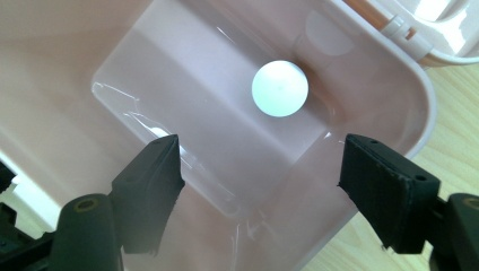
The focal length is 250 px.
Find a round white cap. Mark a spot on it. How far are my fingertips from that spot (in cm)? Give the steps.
Where the fingertips would meet: at (258, 149), depth ≈ 11.2 cm
Round white cap: at (279, 88), depth ≈ 17.6 cm
Forward = object depth − fingertip depth = 17.6 − 11.2 = 6.4 cm
Right of the fingertips ≈ 2.0 cm
Down from the fingertips ≈ -4.0 cm
Straight-line distance = √(forward² + right² + down²) = √(6.4² + 2.0² + (-4.0)²) = 7.8 cm
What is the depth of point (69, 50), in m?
0.206
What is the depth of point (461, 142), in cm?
22.2
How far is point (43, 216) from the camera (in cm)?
12.2
